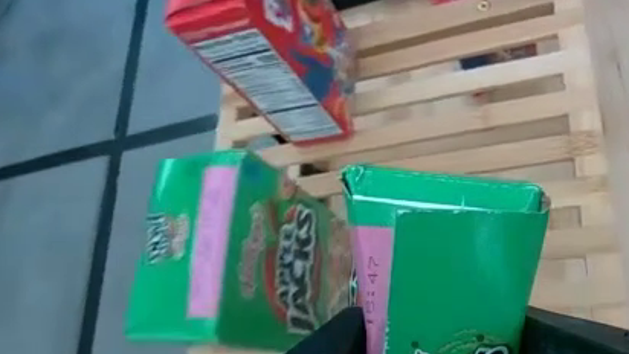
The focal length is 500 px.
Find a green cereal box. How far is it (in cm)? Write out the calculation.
Pixel: (245, 269)
Edges: (235, 345), (249, 153)
Span in pixels = √((249 - 235)² + (345 - 153)²) = 193 px
Real span ≈ 7.1 cm
Distance from the camera = focal length × real span / span in pixels = 500 × 7.1 / 193 = 18.4 cm
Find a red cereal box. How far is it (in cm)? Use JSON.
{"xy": [251, 14], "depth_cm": 21.9}
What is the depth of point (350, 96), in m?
0.316
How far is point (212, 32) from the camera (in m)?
0.226
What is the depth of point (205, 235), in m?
0.175
